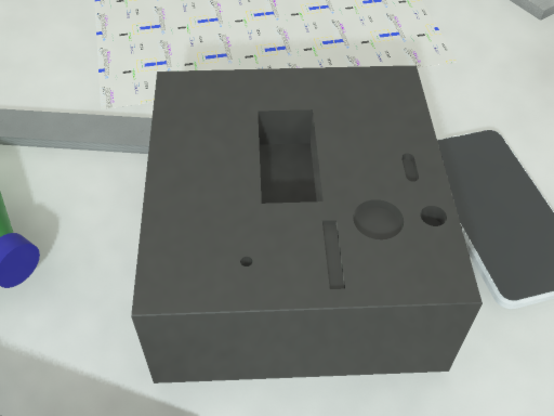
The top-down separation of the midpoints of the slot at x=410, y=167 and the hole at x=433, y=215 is 3.6 cm.
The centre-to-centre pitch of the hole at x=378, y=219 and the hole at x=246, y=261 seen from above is 7.5 cm.
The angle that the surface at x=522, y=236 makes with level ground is 0°.
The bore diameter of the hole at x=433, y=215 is 1.4 cm.
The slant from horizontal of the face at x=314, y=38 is 0°.
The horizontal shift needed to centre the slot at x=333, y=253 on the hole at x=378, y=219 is 3.4 cm.
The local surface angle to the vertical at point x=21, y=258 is 0°.
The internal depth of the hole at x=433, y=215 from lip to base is 1.0 cm.
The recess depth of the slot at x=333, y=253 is 0.3 cm.
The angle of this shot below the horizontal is 51°.
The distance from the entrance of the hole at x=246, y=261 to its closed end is 0.6 cm.
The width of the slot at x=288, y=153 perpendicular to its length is 3.4 cm.
